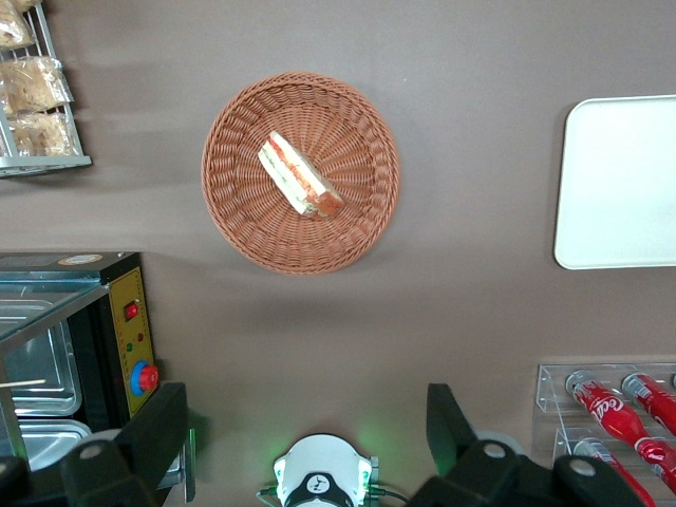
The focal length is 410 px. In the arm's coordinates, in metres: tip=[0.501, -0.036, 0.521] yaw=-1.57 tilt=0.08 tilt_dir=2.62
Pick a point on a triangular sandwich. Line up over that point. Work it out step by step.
Triangular sandwich: pixel (300, 173)
Spot straight below the gripper: (343, 218)
Offset right in the picture ≈ -0.055 m
Offset up in the picture ≈ 0.072 m
Picture right, in the arm's axes = (cos(yaw), sin(yaw)) = (cos(-1.57), sin(-1.57)) = (0.001, -1.000)
Picture up, in the arm's axes = (-sin(yaw), cos(yaw)) = (1.000, 0.001)
Move = offset right × picture right + offset up × picture up = -0.055 × (0.001, -1.000) + 0.072 × (1.000, 0.001) = (0.072, 0.055) m
Goal = tip + move = (0.501, -0.036) + (0.072, 0.055) = (0.573, 0.019) m
Distance to move = √(0.072² + 0.055²) = 0.091 m
Lined up to begin with (within 0.02 m)? 0.091 ≥ 0.02, so no
